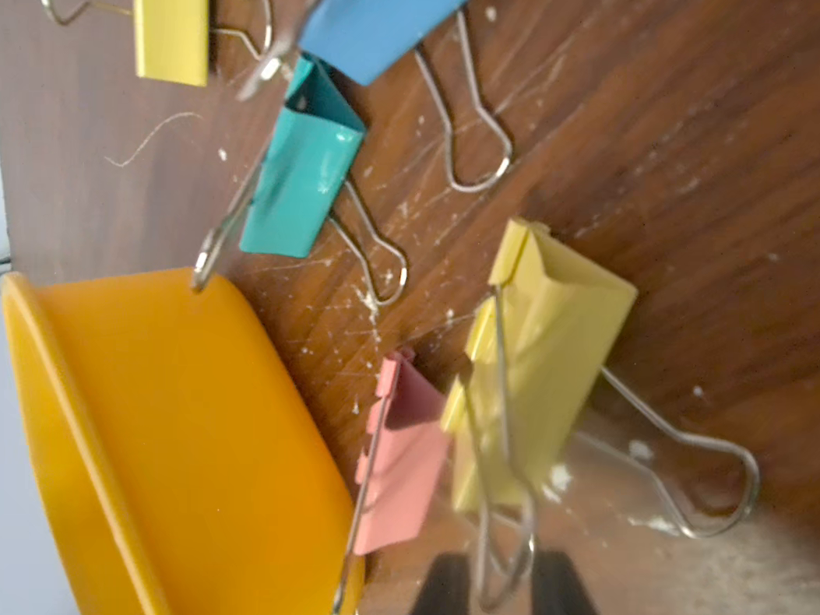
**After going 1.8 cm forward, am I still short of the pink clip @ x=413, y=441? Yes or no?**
yes

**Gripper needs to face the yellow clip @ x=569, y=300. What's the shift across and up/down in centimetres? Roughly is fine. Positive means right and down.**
+2, -5

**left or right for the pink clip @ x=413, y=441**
left

